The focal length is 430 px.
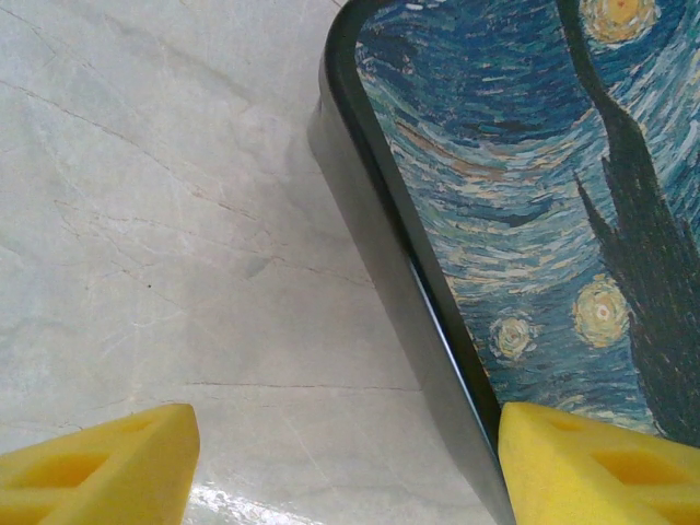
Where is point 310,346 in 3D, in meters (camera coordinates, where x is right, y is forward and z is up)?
(-0.013, 0.170, -0.033)

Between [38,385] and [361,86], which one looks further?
[38,385]

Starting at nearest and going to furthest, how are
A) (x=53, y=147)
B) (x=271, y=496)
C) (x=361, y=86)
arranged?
(x=361, y=86), (x=53, y=147), (x=271, y=496)

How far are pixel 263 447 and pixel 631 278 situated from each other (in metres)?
0.142

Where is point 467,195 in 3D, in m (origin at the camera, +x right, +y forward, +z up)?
(0.027, 0.093, 0.015)

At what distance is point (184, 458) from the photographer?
0.087 metres

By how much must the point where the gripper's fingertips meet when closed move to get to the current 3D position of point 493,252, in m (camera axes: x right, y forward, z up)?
(0.032, 0.000, 0.038)

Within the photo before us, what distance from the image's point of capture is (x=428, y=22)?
9.3cm

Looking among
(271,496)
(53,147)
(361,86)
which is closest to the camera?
(361,86)

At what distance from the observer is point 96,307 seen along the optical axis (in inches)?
6.10

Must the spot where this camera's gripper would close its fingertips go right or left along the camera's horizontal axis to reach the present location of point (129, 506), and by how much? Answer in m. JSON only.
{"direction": "left", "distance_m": 0.034}

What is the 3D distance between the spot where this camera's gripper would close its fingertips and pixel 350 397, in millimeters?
86

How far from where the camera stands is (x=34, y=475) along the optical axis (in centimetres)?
6.6

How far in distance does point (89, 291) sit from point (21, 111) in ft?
0.213

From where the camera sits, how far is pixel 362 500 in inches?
7.18

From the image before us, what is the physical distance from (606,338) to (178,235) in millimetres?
137

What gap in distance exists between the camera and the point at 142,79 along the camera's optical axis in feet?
0.489

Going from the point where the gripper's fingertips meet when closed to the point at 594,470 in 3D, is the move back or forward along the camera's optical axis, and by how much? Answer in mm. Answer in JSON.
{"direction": "back", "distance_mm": 30}

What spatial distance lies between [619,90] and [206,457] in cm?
18.3

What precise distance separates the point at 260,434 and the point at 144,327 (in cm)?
6.2

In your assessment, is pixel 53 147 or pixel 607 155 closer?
pixel 607 155

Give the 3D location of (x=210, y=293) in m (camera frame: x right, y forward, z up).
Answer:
(-0.050, 0.161, -0.011)

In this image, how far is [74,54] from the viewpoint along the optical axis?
0.474 feet

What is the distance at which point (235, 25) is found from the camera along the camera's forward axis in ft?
0.500

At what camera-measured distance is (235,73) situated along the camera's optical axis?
0.506 ft

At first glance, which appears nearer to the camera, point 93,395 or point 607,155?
point 607,155

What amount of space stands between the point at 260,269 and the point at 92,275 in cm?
6.0
